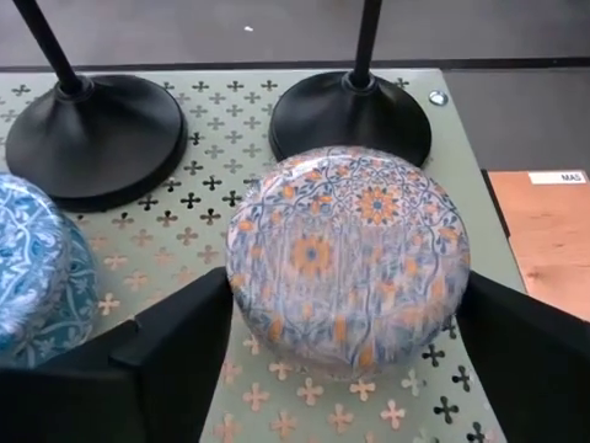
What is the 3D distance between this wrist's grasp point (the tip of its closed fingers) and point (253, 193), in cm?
3.7

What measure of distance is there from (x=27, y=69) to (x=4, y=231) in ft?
6.400

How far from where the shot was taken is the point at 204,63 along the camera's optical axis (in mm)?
1703

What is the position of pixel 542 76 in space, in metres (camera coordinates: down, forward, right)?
(-0.643, 1.720, 1.104)

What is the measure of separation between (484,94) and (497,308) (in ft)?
5.995

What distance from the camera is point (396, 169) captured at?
0.113 m

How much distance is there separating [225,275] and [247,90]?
0.379 ft

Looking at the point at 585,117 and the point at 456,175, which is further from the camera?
the point at 585,117

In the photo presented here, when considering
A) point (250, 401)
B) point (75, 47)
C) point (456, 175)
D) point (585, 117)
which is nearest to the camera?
point (250, 401)

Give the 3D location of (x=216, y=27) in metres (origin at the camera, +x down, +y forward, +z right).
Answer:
(-0.888, 1.834, -0.356)

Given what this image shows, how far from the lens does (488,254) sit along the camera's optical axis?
6.02 inches

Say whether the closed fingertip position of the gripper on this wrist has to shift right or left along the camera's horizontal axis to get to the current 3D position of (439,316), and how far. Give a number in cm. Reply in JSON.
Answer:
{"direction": "right", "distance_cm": 2.0}

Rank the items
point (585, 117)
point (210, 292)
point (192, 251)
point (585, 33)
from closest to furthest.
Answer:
point (210, 292)
point (192, 251)
point (585, 117)
point (585, 33)

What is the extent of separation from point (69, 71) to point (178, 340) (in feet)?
0.375

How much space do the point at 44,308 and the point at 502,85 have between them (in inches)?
76.80

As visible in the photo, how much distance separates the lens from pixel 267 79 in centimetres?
19.3

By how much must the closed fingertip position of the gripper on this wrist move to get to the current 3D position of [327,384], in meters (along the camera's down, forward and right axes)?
(0.034, 0.017, -0.004)

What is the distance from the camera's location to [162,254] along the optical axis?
147 millimetres

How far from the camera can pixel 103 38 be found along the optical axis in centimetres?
177.1

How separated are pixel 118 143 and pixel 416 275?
120 millimetres

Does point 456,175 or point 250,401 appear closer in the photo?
point 250,401

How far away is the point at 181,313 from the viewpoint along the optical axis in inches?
3.08

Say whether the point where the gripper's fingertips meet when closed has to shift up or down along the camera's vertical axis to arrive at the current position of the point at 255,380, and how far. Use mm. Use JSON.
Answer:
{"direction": "down", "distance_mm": 32}

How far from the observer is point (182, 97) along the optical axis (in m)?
0.185

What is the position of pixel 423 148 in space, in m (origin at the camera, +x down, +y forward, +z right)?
(-0.030, 0.163, 0.053)

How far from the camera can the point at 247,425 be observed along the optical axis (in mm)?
120

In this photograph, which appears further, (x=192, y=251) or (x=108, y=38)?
(x=108, y=38)
